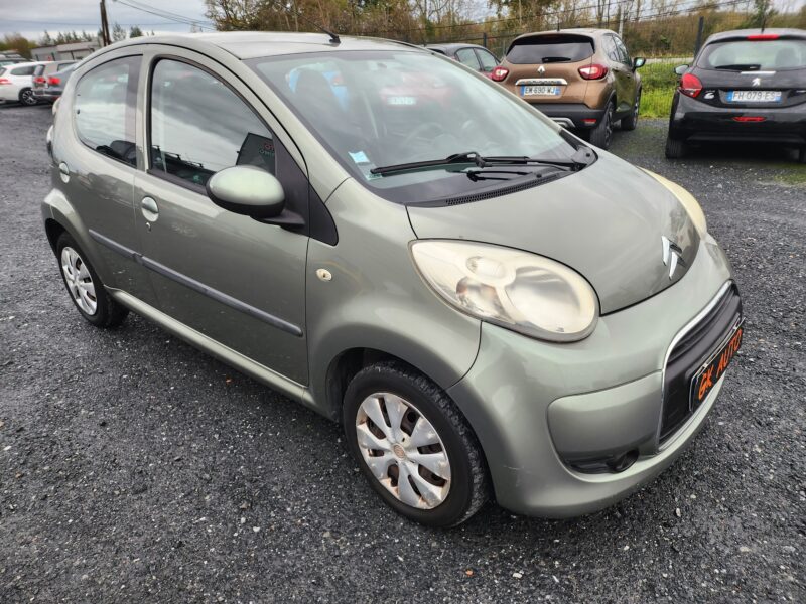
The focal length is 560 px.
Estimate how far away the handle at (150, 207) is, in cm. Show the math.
Endpoints: (146, 196), (153, 222)
Real size ≈ 10.8 cm
Apparent size = sqrt((153 - 146)^2 + (222 - 196)^2) = 27 px
Distance = focal length * real size / apparent size = 560 * 10.8 / 27 = 224.0 cm
